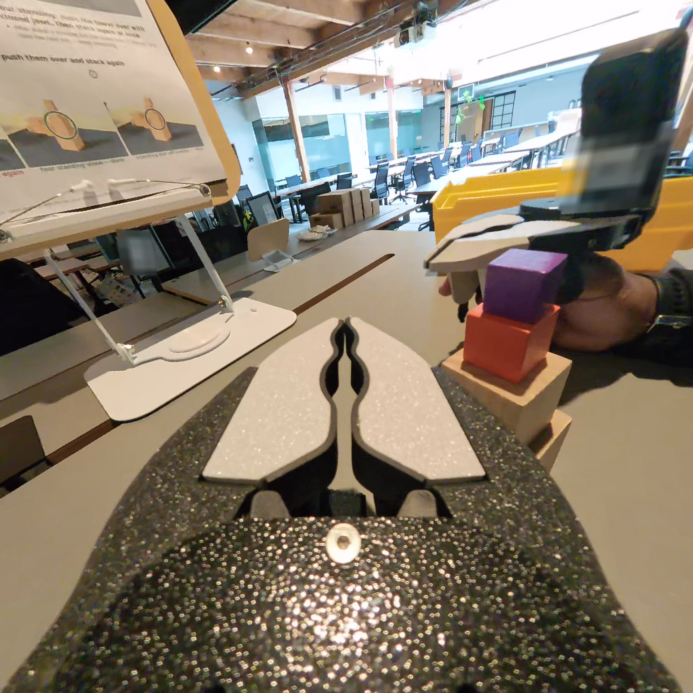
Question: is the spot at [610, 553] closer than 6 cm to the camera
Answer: nope

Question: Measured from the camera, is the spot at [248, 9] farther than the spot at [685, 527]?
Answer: yep

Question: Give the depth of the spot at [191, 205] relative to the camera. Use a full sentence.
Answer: The camera depth at the spot at [191, 205] is 35.1 cm.

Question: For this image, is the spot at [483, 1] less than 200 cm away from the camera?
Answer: nope

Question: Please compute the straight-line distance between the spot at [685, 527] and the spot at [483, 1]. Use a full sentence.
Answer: The actual distance between the spot at [685, 527] and the spot at [483, 1] is close to 692.3 cm.

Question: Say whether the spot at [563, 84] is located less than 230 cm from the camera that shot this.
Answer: nope

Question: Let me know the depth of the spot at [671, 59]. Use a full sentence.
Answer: The camera is separated from the spot at [671, 59] by 15.3 cm.

